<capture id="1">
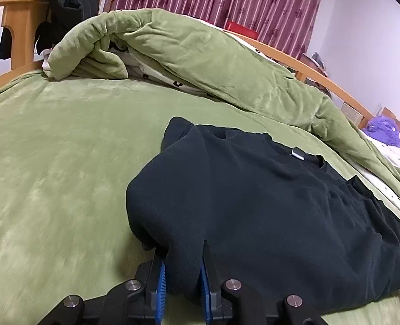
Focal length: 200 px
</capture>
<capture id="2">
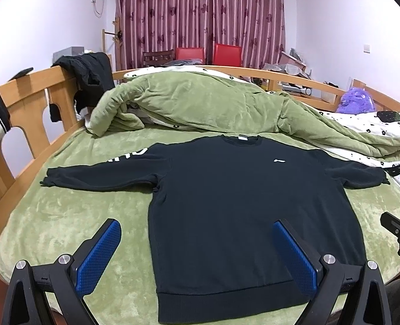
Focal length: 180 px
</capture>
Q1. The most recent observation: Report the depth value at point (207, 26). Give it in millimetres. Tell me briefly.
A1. 1852 mm from the camera.

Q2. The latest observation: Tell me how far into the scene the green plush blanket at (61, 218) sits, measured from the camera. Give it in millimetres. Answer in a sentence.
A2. I'd estimate 354 mm.

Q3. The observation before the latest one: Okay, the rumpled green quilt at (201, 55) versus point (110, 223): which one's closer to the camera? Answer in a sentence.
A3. Point (110, 223) is the nearer one.

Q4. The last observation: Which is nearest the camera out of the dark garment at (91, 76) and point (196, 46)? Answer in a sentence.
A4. It's the dark garment at (91, 76).

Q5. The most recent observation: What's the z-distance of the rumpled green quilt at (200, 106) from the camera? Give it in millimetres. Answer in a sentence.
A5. It's 780 mm away.

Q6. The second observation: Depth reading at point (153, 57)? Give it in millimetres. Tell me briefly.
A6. Maybe 2053 mm.

